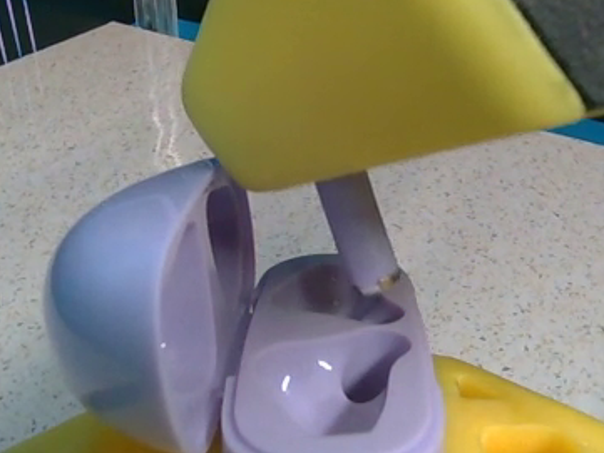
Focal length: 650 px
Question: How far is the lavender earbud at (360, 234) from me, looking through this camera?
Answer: It's roughly 77 millimeters from the lens.

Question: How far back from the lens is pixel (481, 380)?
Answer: Roughly 79 millimeters.

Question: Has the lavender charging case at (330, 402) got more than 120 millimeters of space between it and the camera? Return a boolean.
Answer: False

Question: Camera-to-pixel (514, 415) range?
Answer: That's 70 millimeters.

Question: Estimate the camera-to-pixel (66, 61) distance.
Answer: Estimated at 668 millimeters.

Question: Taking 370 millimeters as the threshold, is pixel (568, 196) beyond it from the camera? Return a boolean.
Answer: True

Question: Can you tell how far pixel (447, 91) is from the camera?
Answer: It's about 50 millimeters away.

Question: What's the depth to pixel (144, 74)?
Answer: 646 millimeters, roughly.

